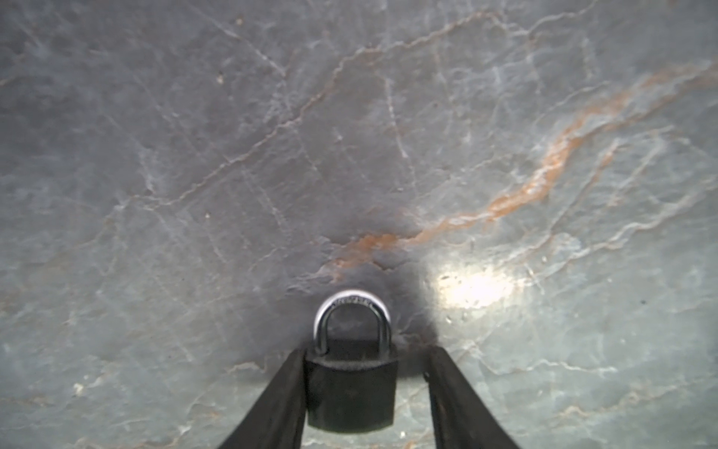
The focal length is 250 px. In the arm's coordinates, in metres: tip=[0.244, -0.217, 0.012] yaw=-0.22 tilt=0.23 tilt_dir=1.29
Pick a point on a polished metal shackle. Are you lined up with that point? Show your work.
Polished metal shackle: pixel (350, 296)
Spot straight below the gripper: (361, 367)
Offset right in the image: about -0.004 m
Offset up in the image: about 0.026 m
Image right, in the arm's axes = (cos(yaw), sin(yaw)) = (cos(-0.22), sin(-0.22)) = (0.976, -0.218)
Image up, in the arm's axes = (-sin(yaw), cos(yaw)) = (0.218, 0.976)
Move = offset right * image right + offset up * image up = -0.004 * (0.976, -0.218) + 0.026 * (0.218, 0.976) = (0.002, 0.026) m
Target = tip + move = (0.244, -0.217) + (0.002, 0.026) = (0.246, -0.191) m
Distance to move = sqrt(0.002^2 + 0.026^2) = 0.026 m
Lined up (within 0.02 m)? 0.026 >= 0.02, so no
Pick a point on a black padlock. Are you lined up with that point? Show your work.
Black padlock: pixel (350, 368)
Spot straight below the gripper: (361, 367)
Offset right in the image: about -0.004 m
Offset up in the image: about 0.007 m
Image right, in the arm's axes = (cos(yaw), sin(yaw)) = (cos(-0.22), sin(-0.22)) = (0.976, -0.218)
Image up, in the arm's axes = (-sin(yaw), cos(yaw)) = (0.218, 0.976)
Move = offset right * image right + offset up * image up = -0.004 * (0.976, -0.218) + 0.007 * (0.218, 0.976) = (-0.002, 0.008) m
Target = tip + move = (0.244, -0.217) + (-0.002, 0.008) = (0.242, -0.209) m
Distance to move = sqrt((-0.002)^2 + 0.008^2) = 0.008 m
Lined up (within 0.02 m)? 0.008 < 0.02, so yes
